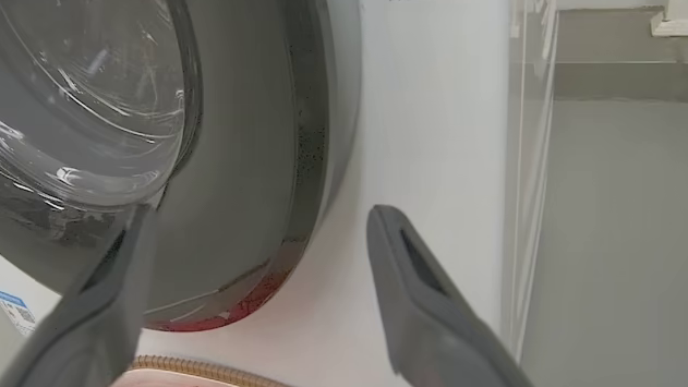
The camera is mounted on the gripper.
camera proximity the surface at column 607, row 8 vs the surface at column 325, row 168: The surface at column 325, row 168.
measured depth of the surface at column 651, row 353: 26.4 inches.
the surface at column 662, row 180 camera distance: 36.4 inches.
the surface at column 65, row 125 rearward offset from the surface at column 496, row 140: 6.8 inches.
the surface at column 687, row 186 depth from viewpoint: 35.7 inches.
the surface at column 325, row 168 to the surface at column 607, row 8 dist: 47.1 inches.
